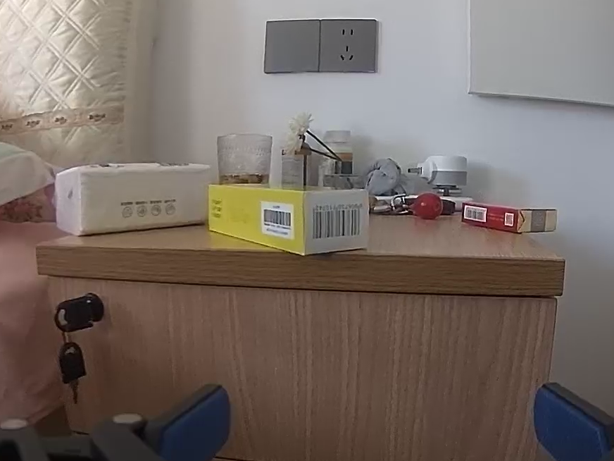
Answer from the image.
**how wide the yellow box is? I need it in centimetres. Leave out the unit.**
4

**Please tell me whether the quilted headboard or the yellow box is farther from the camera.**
quilted headboard

